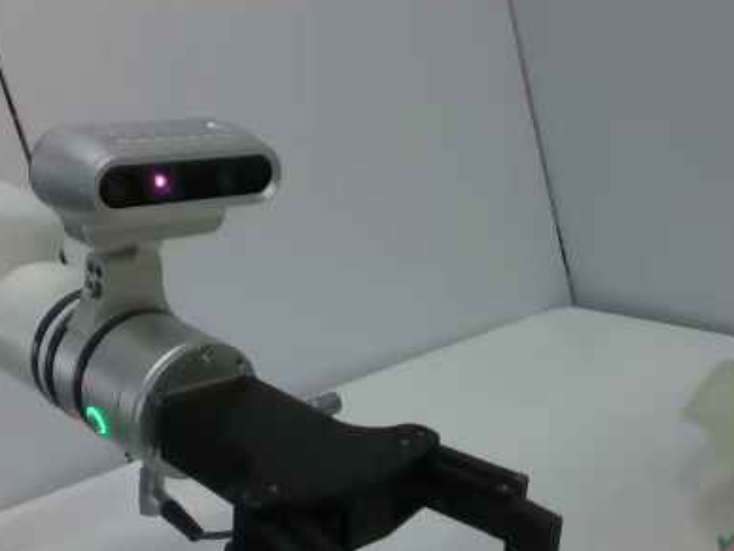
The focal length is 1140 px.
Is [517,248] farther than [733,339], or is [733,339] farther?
[517,248]

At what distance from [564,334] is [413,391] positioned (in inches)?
5.48

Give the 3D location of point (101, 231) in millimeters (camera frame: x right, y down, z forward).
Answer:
(-102, -17, 444)

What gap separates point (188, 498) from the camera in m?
0.76

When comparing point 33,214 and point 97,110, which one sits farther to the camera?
point 97,110

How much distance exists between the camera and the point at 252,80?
0.88 m

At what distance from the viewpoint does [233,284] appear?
35.17 inches

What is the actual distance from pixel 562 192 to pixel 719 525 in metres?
0.47

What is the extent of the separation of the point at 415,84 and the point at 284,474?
1.908 ft

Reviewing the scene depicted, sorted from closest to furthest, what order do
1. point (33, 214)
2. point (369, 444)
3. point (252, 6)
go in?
point (369, 444)
point (33, 214)
point (252, 6)

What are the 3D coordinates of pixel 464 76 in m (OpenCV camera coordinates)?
(0.080, -0.162, 0.944)

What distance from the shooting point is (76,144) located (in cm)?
43.4

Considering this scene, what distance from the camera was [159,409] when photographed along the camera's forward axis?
44.4cm

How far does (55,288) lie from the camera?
0.51m

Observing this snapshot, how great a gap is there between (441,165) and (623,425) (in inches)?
12.83

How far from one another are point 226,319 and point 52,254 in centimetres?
34.5

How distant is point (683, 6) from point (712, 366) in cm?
23.6

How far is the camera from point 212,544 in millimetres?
666

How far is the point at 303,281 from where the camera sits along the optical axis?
2.998ft

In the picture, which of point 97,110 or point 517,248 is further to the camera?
point 517,248

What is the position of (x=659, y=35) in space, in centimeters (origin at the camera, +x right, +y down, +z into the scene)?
(19.8, -16.3, 78.5)

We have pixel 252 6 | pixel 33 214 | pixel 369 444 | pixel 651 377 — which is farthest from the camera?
pixel 252 6

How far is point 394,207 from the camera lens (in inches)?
36.79
